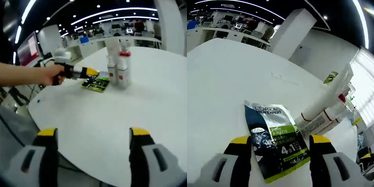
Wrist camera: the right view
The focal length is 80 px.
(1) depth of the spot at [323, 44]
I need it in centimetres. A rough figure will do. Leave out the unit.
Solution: 232
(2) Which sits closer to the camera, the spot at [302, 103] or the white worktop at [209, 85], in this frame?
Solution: white worktop at [209, 85]
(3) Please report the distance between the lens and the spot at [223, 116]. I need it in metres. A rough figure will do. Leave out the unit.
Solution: 0.11
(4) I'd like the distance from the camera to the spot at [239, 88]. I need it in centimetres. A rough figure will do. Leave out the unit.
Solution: 19
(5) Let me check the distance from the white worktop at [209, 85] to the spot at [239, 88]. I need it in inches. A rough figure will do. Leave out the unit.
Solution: 3
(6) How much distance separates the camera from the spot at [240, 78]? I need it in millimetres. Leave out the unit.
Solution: 222
